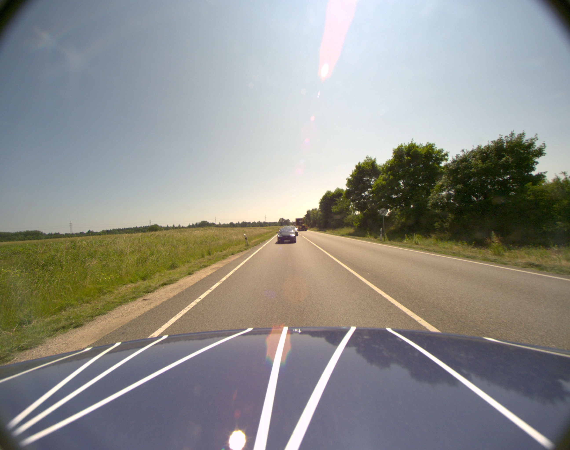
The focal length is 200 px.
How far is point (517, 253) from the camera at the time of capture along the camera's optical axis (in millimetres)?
8567

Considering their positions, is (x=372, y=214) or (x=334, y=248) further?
(x=372, y=214)

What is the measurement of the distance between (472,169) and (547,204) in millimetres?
4402

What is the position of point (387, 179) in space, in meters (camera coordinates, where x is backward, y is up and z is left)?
(-21.93, 5.25, -11.06)

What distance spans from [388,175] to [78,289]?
24718mm

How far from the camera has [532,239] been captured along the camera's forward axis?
32.3 ft

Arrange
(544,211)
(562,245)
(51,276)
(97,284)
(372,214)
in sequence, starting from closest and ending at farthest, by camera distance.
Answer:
(97,284) < (51,276) < (562,245) < (544,211) < (372,214)

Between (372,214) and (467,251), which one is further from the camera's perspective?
(372,214)

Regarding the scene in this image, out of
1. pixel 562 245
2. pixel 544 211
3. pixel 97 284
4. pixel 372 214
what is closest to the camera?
pixel 97 284

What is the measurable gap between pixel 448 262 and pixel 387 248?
186 inches

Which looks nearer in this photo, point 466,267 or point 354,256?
point 466,267

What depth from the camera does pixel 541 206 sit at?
31.9 feet

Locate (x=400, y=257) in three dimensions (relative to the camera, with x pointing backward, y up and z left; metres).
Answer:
(-9.33, -1.39, -5.34)

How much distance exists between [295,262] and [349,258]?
2.57m

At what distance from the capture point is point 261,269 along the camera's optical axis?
7.65m

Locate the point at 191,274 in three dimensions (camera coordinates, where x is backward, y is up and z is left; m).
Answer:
(-7.67, -1.81, 3.63)

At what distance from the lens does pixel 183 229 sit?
124ft

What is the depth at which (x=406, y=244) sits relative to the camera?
14.9 metres

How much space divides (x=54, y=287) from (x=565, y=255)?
17.8 meters

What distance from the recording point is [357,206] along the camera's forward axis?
29980 millimetres

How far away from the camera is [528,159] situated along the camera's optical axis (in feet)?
39.2

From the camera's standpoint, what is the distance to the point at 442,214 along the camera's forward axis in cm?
1742

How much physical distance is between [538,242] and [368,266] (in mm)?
8942
